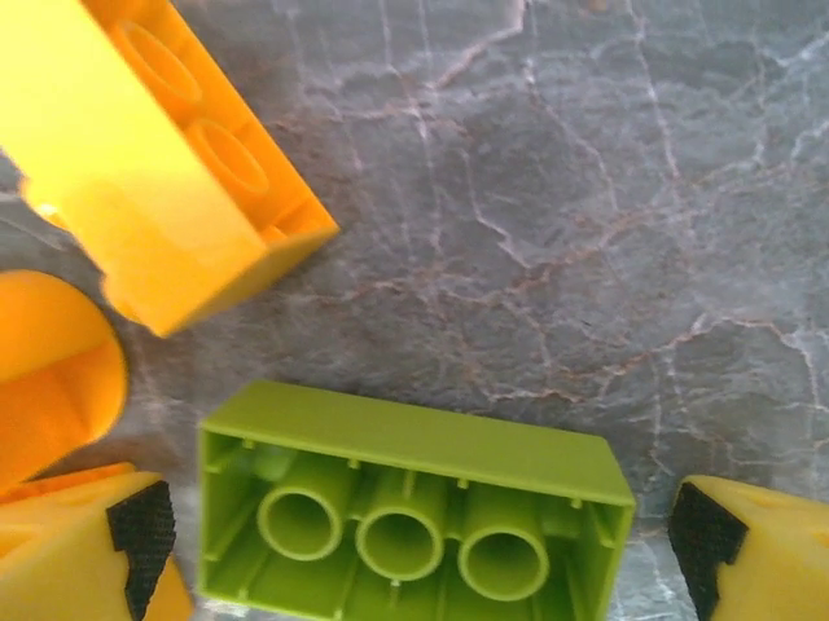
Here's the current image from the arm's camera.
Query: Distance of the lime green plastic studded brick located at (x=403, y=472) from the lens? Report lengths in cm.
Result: It's about 8.3 cm away.
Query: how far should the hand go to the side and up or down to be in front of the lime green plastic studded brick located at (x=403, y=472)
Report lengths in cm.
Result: Needs 0.3 cm to the left and 1.1 cm up to point at the lime green plastic studded brick located at (x=403, y=472).
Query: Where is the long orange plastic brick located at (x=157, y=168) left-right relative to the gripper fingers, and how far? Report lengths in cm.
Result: Close to 3.1 cm to the left.
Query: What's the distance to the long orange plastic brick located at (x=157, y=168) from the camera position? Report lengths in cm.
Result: 5.8 cm, roughly.
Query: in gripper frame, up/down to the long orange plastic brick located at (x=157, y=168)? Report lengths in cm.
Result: Nudge it 6.1 cm up.
